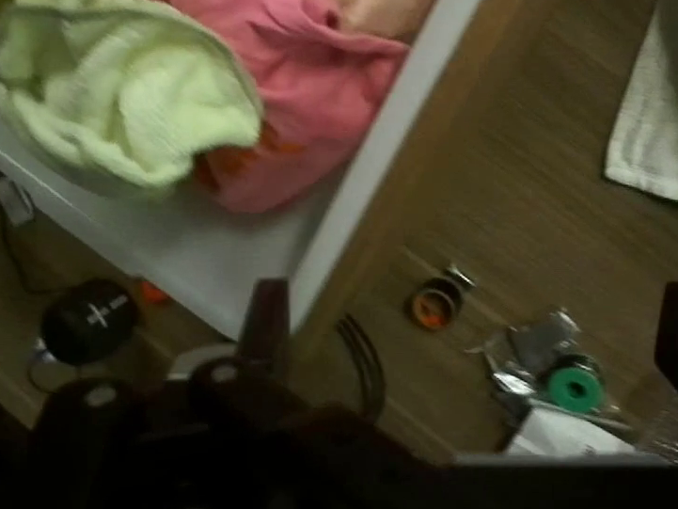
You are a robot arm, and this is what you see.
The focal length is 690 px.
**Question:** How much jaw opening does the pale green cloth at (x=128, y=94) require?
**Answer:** 10.6 centimetres

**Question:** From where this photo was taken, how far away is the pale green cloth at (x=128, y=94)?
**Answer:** 27.9 centimetres

